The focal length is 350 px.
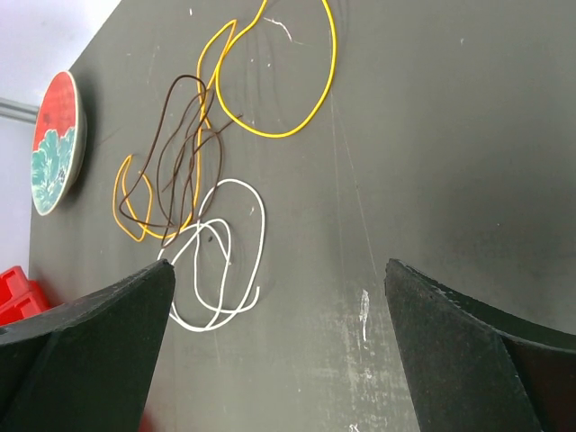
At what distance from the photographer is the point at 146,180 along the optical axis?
36.5cm

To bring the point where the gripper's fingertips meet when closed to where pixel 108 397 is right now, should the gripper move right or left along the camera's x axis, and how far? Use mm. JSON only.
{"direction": "left", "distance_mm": 44}

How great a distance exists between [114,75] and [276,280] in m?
0.387

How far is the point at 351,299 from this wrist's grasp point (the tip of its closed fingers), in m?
0.064

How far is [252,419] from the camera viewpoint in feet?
0.776

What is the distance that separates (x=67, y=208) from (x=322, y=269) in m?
0.492

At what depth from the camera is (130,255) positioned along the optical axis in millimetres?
377

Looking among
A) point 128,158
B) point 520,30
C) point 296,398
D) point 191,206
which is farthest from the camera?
point 128,158

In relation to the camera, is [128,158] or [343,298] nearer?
[343,298]

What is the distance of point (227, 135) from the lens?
28.1 centimetres

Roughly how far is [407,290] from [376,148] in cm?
9.3

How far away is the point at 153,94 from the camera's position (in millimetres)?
376

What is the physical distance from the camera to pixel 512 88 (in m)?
0.150

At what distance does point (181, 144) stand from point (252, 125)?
9.7cm

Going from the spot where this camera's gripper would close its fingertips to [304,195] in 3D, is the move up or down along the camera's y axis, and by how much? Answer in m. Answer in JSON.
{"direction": "up", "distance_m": 0.035}

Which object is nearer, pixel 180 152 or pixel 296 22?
pixel 296 22

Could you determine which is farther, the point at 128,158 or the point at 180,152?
the point at 128,158

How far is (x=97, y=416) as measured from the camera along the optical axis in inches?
3.45

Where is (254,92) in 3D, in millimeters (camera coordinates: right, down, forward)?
(-25, -95, 264)

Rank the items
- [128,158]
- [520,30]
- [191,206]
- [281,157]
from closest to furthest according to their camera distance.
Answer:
[520,30], [281,157], [191,206], [128,158]

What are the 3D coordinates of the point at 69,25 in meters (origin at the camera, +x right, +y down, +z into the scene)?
(-0.336, -0.298, 0.537)

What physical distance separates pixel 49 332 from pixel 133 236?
1.057ft

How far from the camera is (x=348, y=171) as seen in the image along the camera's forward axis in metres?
0.202

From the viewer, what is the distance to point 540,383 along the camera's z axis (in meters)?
0.060

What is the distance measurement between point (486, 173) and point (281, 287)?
13.5cm

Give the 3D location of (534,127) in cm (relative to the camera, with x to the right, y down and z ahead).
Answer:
(10.1, -3.8, 14.3)

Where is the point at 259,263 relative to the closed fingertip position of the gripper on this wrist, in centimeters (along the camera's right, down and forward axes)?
(-1.6, 1.0, 9.5)
